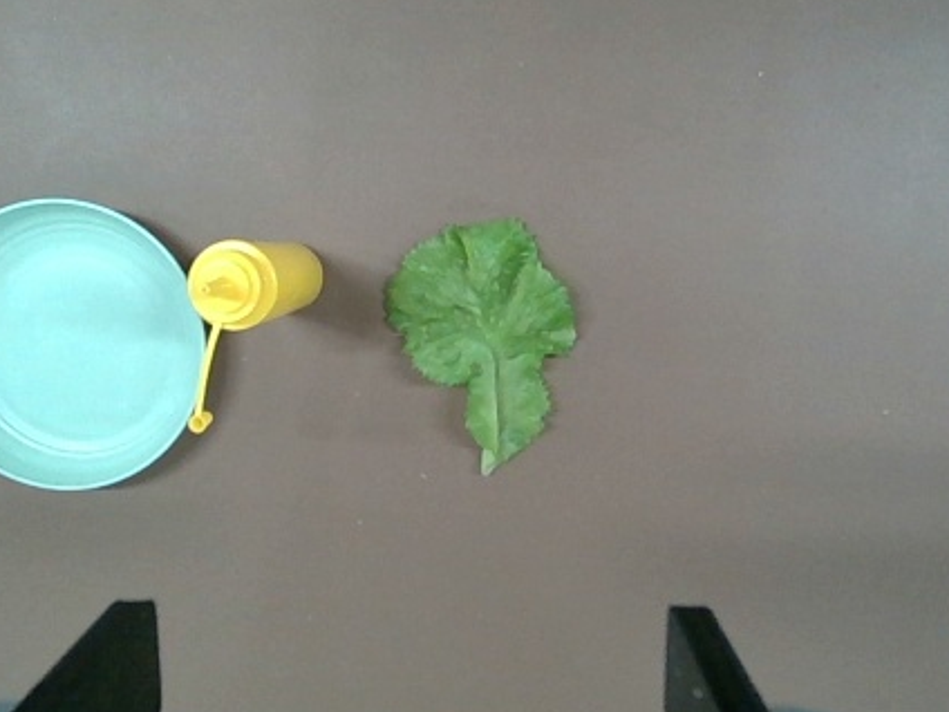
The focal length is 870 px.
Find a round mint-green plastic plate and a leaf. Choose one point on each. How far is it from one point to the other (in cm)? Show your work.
Round mint-green plastic plate: at (61, 330), depth: about 59.9 cm
Leaf: at (480, 312), depth: about 58.2 cm
Offset in the image plane: about 29.1 cm
Depth offset = 59.9 - 58.2 = 1.7 cm
Distance = sqrt(offset in the image plane^2 + depth offset^2) = sqrt(29.1^2 + 1.7^2) = 29.1 cm
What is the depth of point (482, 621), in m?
0.613
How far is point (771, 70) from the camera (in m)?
0.569
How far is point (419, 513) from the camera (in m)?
0.607
